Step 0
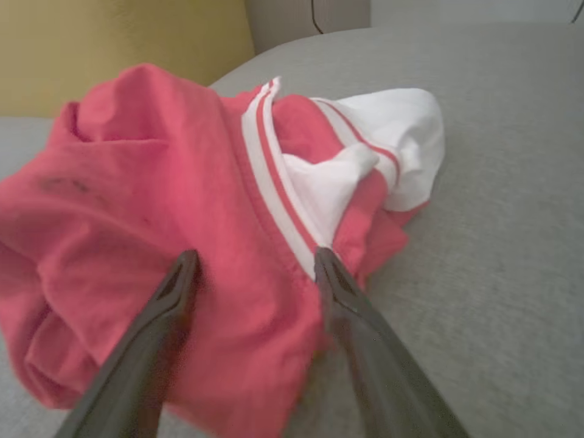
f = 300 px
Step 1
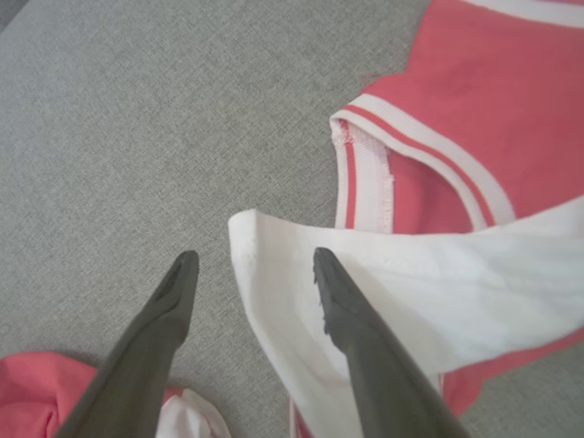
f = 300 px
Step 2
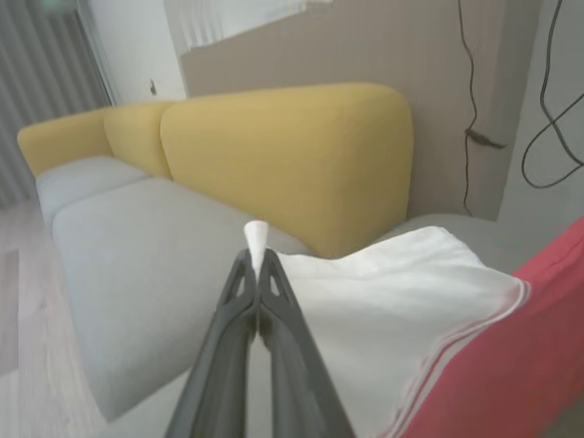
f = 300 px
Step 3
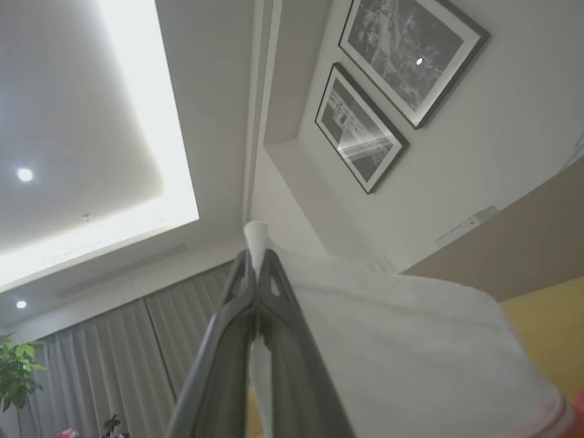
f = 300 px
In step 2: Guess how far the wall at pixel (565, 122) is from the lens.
70.1 cm.
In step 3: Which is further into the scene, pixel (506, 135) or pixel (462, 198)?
Pixel (462, 198).
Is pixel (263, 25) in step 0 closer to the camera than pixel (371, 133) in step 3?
Yes.
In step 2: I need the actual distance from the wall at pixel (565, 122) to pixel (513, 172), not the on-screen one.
14.5 cm.
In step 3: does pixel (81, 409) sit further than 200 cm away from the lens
Yes.
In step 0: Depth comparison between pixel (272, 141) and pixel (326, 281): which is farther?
Pixel (272, 141).
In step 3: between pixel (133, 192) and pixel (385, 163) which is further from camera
Pixel (133, 192).
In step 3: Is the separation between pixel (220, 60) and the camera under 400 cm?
Yes.
